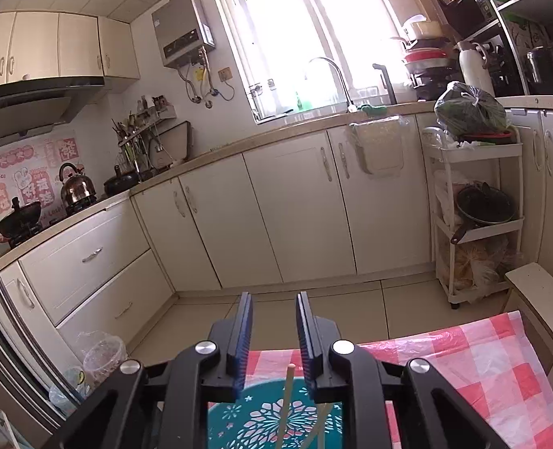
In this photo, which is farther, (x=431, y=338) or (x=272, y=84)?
(x=272, y=84)

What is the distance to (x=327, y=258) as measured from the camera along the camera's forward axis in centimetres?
112.6

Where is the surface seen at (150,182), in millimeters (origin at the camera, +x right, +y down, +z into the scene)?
(-679, -237, 1214)

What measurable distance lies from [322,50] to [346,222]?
1.11 m

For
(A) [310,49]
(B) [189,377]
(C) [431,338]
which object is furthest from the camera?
(A) [310,49]

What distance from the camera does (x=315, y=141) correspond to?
0.95m

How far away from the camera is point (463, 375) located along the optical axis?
0.21 m

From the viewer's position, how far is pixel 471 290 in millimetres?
710

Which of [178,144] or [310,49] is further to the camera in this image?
[178,144]

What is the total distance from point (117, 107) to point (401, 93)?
6.792ft

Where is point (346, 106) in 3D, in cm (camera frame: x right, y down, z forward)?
(41.3, -70.7, 132.8)

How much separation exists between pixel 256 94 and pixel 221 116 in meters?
0.27

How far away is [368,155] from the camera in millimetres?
808

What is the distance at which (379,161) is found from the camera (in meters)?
0.81

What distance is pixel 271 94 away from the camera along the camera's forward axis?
1452 millimetres

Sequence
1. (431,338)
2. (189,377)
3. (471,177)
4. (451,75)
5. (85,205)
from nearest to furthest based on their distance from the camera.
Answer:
(189,377) < (431,338) < (471,177) < (451,75) < (85,205)

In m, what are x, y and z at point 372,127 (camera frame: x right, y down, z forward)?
(0.317, -0.328, 0.744)

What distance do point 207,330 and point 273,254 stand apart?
512mm

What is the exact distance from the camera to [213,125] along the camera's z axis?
61.38 inches

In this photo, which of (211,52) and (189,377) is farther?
(211,52)

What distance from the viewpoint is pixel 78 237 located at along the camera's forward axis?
89.9cm

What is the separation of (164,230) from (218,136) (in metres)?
0.73

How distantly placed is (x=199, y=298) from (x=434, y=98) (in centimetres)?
177.9
